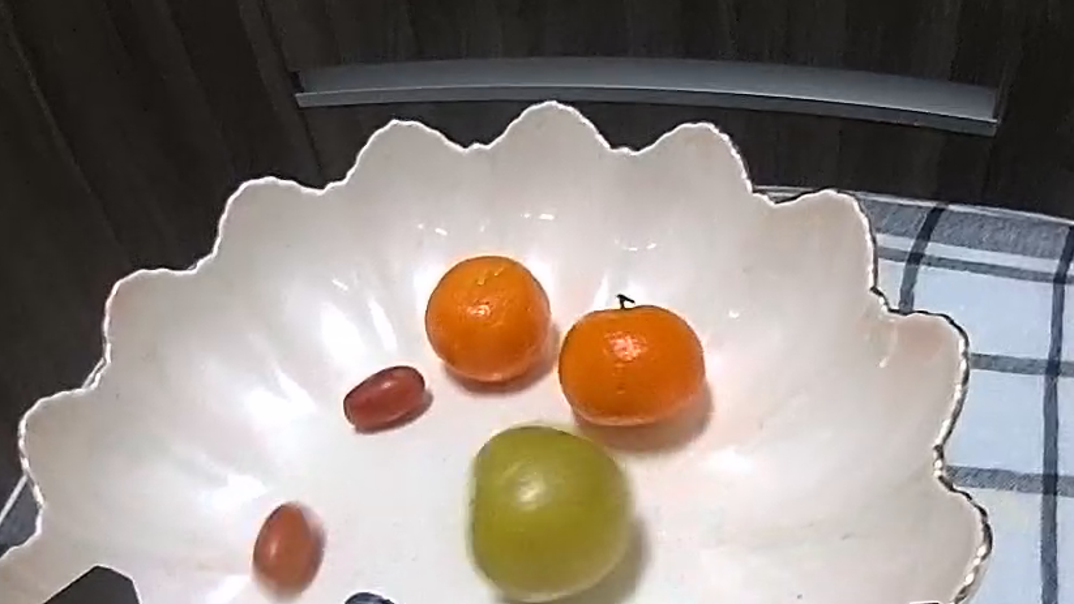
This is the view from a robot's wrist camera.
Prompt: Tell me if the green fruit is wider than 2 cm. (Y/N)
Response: Y

